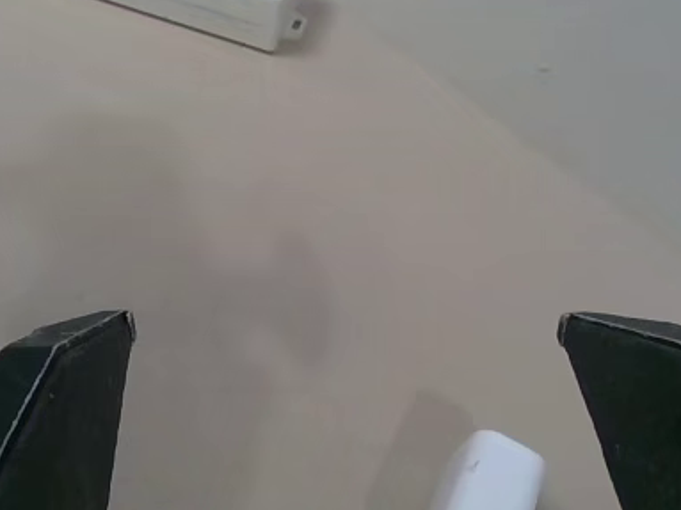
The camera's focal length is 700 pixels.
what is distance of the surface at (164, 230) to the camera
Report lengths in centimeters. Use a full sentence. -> Along the camera's viewing axis, the surface at (164, 230) is 27.3 cm out.
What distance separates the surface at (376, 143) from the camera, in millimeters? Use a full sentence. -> The surface at (376, 143) is at a depth of 341 mm.
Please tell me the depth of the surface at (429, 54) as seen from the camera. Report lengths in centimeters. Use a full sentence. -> The surface at (429, 54) is at a depth of 40.0 cm.
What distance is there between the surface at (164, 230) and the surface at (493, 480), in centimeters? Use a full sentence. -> A straight line from the surface at (164, 230) to the surface at (493, 480) would be 15.2 cm long.
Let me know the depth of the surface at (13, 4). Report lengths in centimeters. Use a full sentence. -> From where the picture was taken, the surface at (13, 4) is about 33.6 cm away.
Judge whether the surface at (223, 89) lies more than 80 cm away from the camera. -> nope
